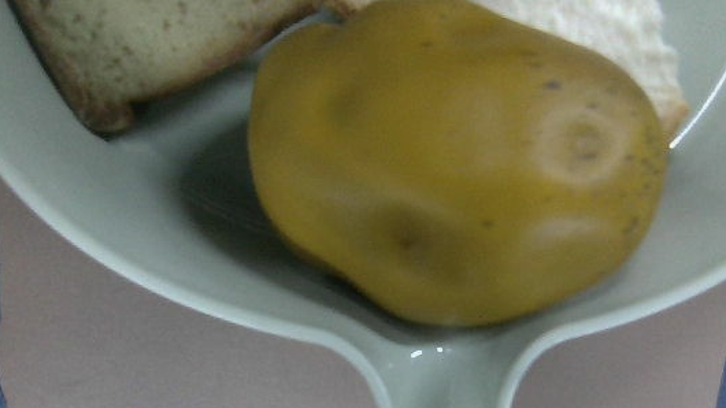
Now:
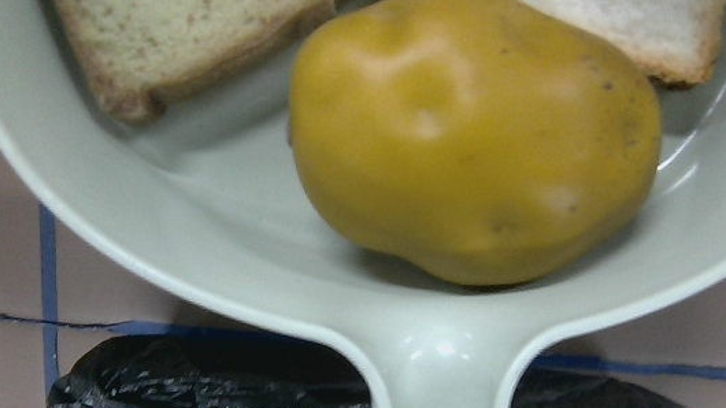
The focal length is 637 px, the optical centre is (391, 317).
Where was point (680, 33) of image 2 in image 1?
out of view
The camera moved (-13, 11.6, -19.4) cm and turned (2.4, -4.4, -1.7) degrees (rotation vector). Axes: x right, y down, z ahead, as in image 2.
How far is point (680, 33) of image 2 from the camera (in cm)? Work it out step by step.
Match in image 1: out of view, so can't triangulate
Estimated depth ≈ 18.2 cm
